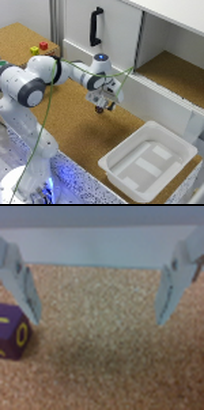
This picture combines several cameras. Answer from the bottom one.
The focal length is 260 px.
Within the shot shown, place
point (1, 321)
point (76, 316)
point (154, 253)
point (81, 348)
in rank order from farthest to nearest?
point (154, 253) → point (76, 316) → point (81, 348) → point (1, 321)

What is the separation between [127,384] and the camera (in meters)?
0.214

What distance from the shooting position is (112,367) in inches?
8.83

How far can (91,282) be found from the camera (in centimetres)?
29.4

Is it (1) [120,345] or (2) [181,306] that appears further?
(2) [181,306]

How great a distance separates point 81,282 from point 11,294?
7.7 centimetres

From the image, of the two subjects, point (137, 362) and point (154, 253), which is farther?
point (154, 253)

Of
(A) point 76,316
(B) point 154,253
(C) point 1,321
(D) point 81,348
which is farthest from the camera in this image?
(B) point 154,253

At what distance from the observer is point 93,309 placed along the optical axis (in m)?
0.267

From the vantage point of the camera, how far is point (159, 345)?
24.1 cm

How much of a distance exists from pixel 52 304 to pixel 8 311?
0.058 meters

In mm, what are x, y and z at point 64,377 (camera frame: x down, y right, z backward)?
(58, -34, -217)

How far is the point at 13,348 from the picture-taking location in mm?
213

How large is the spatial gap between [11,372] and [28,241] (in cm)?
16.5

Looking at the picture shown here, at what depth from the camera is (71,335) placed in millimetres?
245

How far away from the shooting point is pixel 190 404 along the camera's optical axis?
0.205 meters

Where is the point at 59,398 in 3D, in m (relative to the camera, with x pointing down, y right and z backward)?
(0.072, -0.036, -0.205)

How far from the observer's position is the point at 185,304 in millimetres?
276

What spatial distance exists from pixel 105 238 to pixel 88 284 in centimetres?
6.1

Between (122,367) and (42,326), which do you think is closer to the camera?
(122,367)

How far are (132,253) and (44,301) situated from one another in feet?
0.394

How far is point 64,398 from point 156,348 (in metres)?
0.094

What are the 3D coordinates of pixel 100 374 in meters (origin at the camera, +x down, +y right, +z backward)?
(0.057, -0.003, -0.219)
